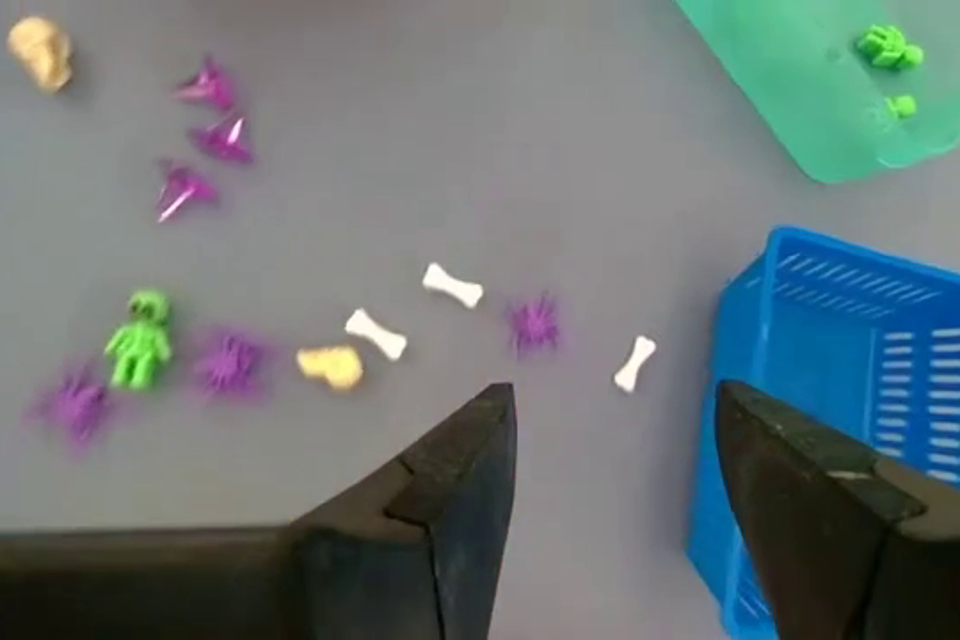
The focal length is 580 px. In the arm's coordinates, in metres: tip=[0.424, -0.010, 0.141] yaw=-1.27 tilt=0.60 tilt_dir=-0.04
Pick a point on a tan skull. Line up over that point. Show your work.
Tan skull: pixel (36, 38)
Spot straight below the gripper: (513, 426)
Gap right in the image: about -0.182 m
Gap up in the image: about 0.137 m
Image right, in the arm's axes = (cos(yaw), sin(yaw)) = (cos(-1.27), sin(-1.27)) = (0.296, -0.955)
Image up, in the arm's axes = (-sin(yaw), cos(yaw)) = (0.955, 0.296)
Move = gap right * image right + gap up * image up = -0.182 * (0.296, -0.955) + 0.137 * (0.955, 0.296) = (0.077, 0.214) m
Goal = tip + move = (0.424, -0.010) + (0.077, 0.214) = (0.501, 0.204) m
Distance to move = sqrt(0.077^2 + 0.214^2) = 0.227 m
Lined up before the move (within 0.02 m)? 0.227 >= 0.02, so no
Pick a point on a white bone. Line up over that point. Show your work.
White bone: pixel (440, 281)
Spot straight below the gripper: (513, 426)
Gap right in the image: about -0.033 m
Gap up in the image: about 0.058 m
Image right, in the arm's axes = (cos(yaw), sin(yaw)) = (cos(-1.27), sin(-1.27)) = (0.296, -0.955)
Image up, in the arm's axes = (-sin(yaw), cos(yaw)) = (0.955, 0.296)
Move = gap right * image right + gap up * image up = -0.033 * (0.296, -0.955) + 0.058 * (0.955, 0.296) = (0.046, 0.049) m
Goal = tip + move = (0.424, -0.010) + (0.046, 0.049) = (0.470, 0.039) m
Distance to move = sqrt(0.046^2 + 0.049^2) = 0.067 m
Lined up before the move (within 0.02 m)? 0.067 >= 0.02, so no
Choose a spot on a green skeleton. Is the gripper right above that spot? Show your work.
Green skeleton: pixel (139, 349)
Spot straight below the gripper: (513, 426)
Gap right in the image: about -0.138 m
Gap up in the image: about 0.025 m
Image right, in the arm's axes = (cos(yaw), sin(yaw)) = (cos(-1.27), sin(-1.27)) = (0.296, -0.955)
Image up, in the arm's axes = (-sin(yaw), cos(yaw)) = (0.955, 0.296)
Move = gap right * image right + gap up * image up = -0.138 * (0.296, -0.955) + 0.025 * (0.955, 0.296) = (-0.017, 0.139) m
Goal = tip + move = (0.424, -0.010) + (-0.017, 0.139) = (0.407, 0.129) m
Distance to move = sqrt((-0.017)^2 + 0.139^2) = 0.140 m
Lined up (within 0.02 m)? 0.140 >= 0.02, so no
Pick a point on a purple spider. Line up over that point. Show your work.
Purple spider: pixel (534, 328)
Spot straight below the gripper: (513, 426)
Gap right in the image: about 0.008 m
Gap up in the image: about 0.042 m
Image right, in the arm's axes = (cos(yaw), sin(yaw)) = (cos(-1.27), sin(-1.27)) = (0.296, -0.955)
Image up, in the arm's axes = (-sin(yaw), cos(yaw)) = (0.955, 0.296)
Move = gap right * image right + gap up * image up = 0.008 * (0.296, -0.955) + 0.042 * (0.955, 0.296) = (0.042, 0.005) m
Goal = tip + move = (0.424, -0.010) + (0.042, 0.005) = (0.466, -0.005) m
Distance to move = sqrt(0.042^2 + 0.005^2) = 0.042 m
Lined up before the move (within 0.02 m)? 0.042 >= 0.02, so no
